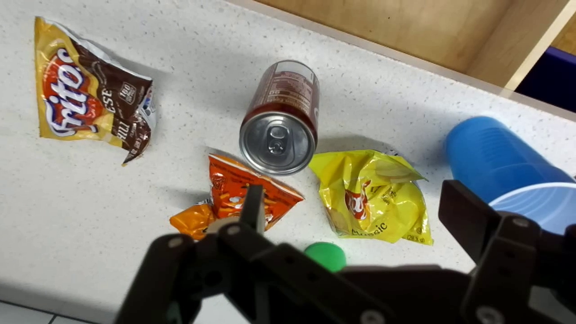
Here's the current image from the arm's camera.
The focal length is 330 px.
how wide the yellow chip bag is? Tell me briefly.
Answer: Looks like 10.9 cm.
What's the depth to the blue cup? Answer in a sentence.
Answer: It's roughly 25.8 cm from the lens.
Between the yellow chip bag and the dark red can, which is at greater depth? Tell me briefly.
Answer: Probably the yellow chip bag.
